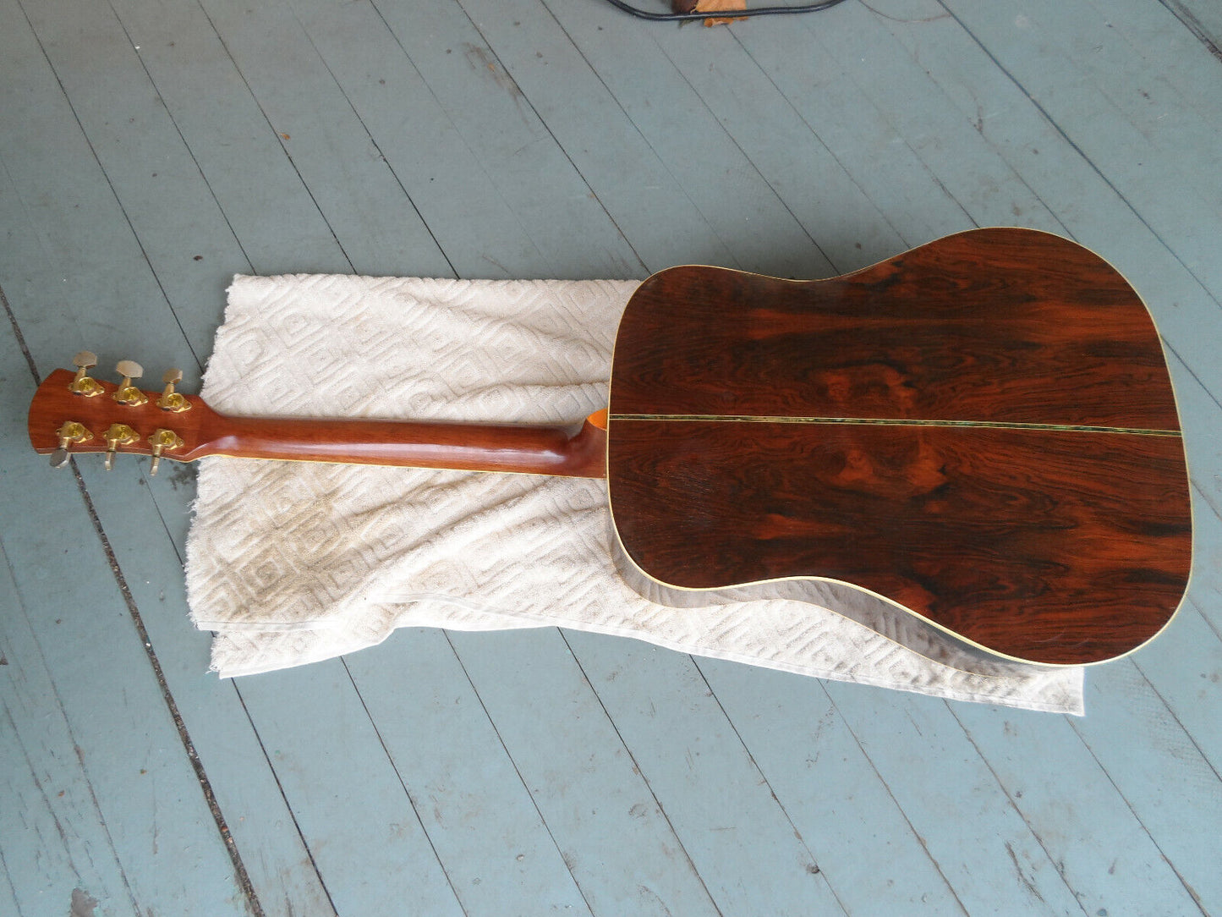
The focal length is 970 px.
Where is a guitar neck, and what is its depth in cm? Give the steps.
Pixel: (298, 433)
Edges: (30, 419), (601, 453)
Size in pixels = √((601 - 30)² + (453 - 419)²) = 572 px
Real size ≈ 54.1 cm
Depth = focal length × real size / size in pixels = 970 × 54.1 / 572 = 91.7 cm
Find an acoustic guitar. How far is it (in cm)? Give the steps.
Pixel: (825, 442)
Edges: (38, 409), (1184, 469)
Size in pixels = √((1184 - 38)² + (469 - 409)²) = 1148 px
Real size ≈ 101.0 cm
Depth = focal length × real size / size in pixels = 970 × 101.0 / 1148 = 85.3 cm
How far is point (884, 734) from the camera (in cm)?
95.6
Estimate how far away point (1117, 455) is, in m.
0.841
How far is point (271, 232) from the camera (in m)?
1.071
